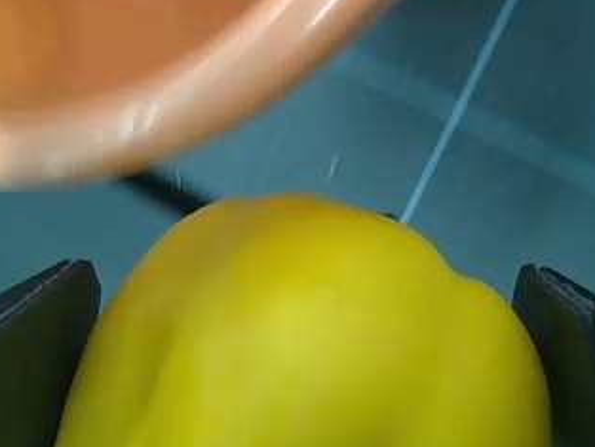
(1) Camera distance of the spot at (421, 208)?
Solution: Roughly 25.7 centimeters from the viewpoint.
(2) Please report the distance between the lens and the spot at (185, 383).
Solution: Looks like 9.8 centimeters.
(3) distance from the spot at (284, 324) to the spot at (578, 177)?
Solution: approx 16.6 centimeters
(4) quick check: the spot at (284, 324) or the spot at (390, 78) closer to cam?
Solution: The spot at (284, 324), I think.
